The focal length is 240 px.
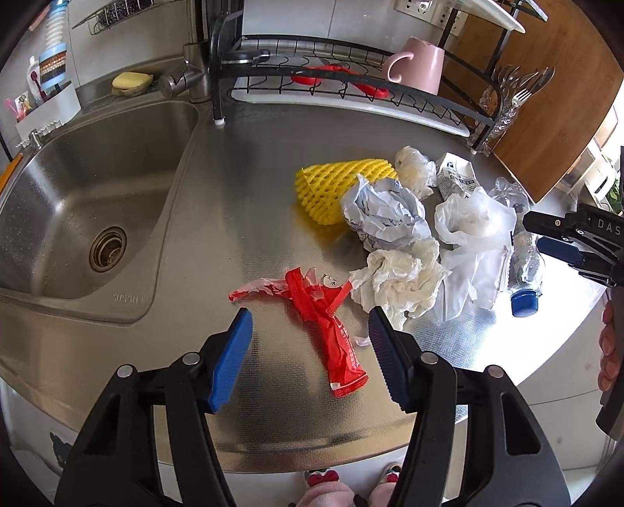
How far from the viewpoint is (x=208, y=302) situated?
149 millimetres

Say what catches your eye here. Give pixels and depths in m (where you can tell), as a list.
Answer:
- dish rack [351,94]: 0.255 m
- sink [90,203]
- yellow foam net [335,187]
- red wrapper [328,324]: 0.133 m

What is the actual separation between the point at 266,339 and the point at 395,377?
94 millimetres

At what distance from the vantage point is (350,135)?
0.879 ft

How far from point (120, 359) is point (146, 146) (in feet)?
1.44

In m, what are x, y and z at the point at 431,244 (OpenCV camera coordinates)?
(0.079, -0.005, 0.146)

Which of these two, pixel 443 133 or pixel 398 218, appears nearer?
pixel 398 218

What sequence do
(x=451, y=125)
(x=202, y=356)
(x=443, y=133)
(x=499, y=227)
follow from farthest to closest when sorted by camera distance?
1. (x=443, y=133)
2. (x=451, y=125)
3. (x=499, y=227)
4. (x=202, y=356)

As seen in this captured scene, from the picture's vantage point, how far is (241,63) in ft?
0.51

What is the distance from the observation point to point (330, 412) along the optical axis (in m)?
0.12

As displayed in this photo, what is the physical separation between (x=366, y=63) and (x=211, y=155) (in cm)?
37.3

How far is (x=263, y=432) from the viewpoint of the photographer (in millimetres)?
113

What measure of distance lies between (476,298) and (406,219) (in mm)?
90

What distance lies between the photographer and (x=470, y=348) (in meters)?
0.16

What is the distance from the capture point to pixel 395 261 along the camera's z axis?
15.0cm

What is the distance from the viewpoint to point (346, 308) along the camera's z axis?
6.35 inches

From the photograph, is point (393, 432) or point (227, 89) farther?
point (227, 89)

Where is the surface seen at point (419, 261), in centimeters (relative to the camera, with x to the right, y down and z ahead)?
(7.1, 0.6, 14.9)
